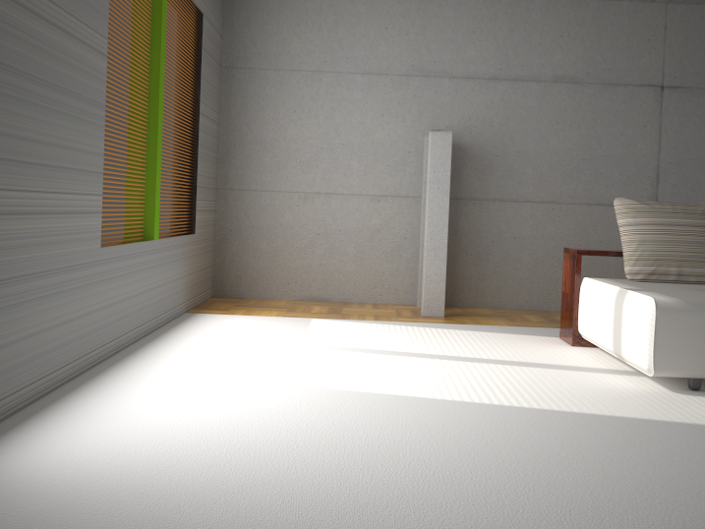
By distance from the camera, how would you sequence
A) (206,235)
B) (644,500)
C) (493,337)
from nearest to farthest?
(644,500) → (493,337) → (206,235)

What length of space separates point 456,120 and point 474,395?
4685 millimetres

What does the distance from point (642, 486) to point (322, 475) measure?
3.75 ft

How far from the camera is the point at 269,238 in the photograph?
28.8 ft

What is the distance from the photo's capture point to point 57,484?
2902 millimetres

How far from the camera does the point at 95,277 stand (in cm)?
485

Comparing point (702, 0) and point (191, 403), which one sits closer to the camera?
point (191, 403)

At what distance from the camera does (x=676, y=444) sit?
3708mm

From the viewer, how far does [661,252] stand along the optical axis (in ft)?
19.9

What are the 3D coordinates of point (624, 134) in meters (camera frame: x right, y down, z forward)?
(2.75, -1.32, 8.68)

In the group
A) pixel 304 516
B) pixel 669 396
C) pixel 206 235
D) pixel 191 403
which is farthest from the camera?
pixel 206 235

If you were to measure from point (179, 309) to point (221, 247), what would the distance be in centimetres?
170

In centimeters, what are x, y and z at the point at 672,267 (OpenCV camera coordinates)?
(223, 2, 603)

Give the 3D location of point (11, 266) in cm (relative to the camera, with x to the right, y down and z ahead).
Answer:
(-143, 1, 366)

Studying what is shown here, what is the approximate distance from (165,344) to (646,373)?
3019 millimetres

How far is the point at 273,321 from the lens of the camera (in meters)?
7.16

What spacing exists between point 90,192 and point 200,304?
352cm

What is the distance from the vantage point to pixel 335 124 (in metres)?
8.70

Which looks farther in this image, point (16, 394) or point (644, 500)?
point (16, 394)

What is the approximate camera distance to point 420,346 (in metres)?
6.12

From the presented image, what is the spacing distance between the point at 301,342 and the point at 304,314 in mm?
1625

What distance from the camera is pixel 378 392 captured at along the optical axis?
4.52 metres

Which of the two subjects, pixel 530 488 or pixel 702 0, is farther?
pixel 702 0
